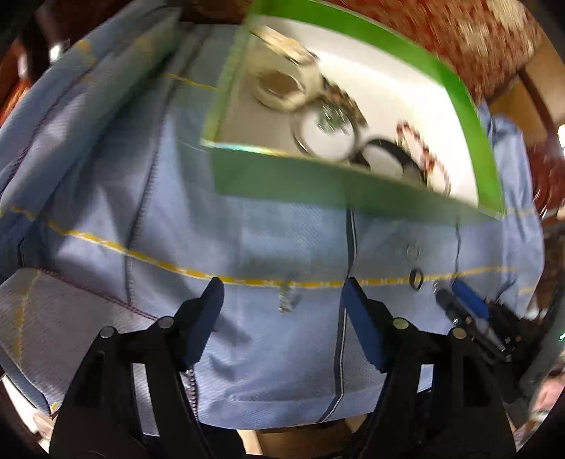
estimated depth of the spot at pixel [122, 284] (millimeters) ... 113
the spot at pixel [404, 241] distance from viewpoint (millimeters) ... 181
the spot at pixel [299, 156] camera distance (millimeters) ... 90
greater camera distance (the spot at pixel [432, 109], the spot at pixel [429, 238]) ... spot at pixel [432, 109]
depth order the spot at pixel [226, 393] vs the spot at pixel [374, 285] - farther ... spot at pixel [374, 285]
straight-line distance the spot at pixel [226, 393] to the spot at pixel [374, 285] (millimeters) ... 146
